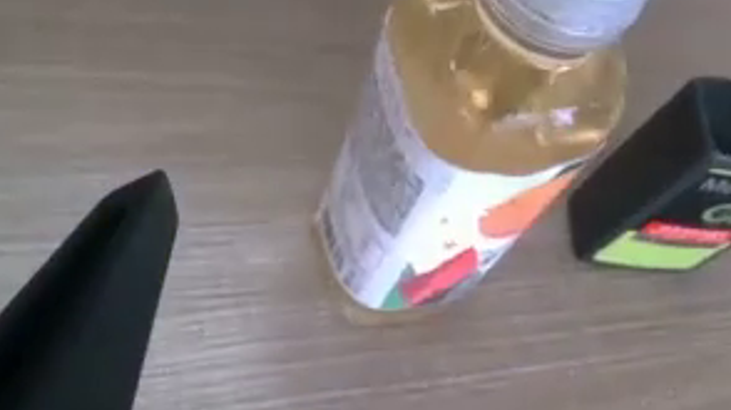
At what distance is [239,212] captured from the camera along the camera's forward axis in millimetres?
336

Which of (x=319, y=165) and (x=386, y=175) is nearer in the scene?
(x=386, y=175)

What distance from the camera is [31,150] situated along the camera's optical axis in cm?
32.5

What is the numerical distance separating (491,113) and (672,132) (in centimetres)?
12.3

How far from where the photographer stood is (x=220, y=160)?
34.3cm

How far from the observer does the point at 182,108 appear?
1.145 feet

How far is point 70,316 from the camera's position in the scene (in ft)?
0.299

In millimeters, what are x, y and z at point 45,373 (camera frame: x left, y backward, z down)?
(32, -84, 17)

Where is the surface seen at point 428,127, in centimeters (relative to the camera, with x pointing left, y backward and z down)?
(-1.8, -22.1, -2.1)

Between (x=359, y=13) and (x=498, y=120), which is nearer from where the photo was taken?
(x=498, y=120)

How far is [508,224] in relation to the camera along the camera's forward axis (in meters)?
0.256

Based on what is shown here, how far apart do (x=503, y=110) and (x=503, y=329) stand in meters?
0.156

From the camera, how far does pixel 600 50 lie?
20.5 cm

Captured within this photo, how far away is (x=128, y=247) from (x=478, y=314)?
0.847 ft

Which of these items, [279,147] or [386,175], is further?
[279,147]

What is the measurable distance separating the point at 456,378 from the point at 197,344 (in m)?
0.104

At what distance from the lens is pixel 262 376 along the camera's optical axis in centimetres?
30.9

